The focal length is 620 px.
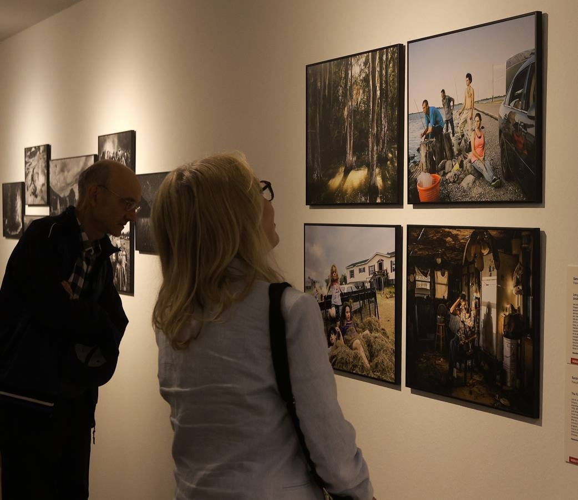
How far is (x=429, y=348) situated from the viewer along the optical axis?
2.32 metres

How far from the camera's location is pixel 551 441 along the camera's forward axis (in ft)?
6.56

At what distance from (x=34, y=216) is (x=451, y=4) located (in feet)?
13.5

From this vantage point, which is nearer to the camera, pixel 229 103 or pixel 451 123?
pixel 451 123

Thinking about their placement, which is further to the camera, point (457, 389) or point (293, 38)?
point (293, 38)

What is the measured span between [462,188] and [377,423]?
1.05 metres

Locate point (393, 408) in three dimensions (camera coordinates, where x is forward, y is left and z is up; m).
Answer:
(2.51, -0.42, -0.64)

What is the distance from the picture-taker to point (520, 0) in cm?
203

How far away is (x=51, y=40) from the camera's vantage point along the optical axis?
5.06 m

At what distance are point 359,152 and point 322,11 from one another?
0.70 metres

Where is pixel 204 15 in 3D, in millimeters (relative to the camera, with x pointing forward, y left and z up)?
(3477, 470, 1308)

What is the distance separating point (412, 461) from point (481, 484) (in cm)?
31

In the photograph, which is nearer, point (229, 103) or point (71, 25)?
point (229, 103)

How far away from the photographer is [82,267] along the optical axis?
2771mm

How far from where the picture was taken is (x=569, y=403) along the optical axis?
194 centimetres

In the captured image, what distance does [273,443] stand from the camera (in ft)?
4.42

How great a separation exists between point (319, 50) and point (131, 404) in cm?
271

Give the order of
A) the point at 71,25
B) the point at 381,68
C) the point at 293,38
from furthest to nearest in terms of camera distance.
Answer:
1. the point at 71,25
2. the point at 293,38
3. the point at 381,68

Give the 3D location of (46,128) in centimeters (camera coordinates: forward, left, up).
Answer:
(516, 201, 101)

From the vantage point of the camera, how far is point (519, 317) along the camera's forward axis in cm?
203

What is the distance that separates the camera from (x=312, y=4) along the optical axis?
2.80 m

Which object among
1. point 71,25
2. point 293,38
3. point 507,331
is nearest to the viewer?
point 507,331

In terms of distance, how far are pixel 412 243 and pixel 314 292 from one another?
1.91ft
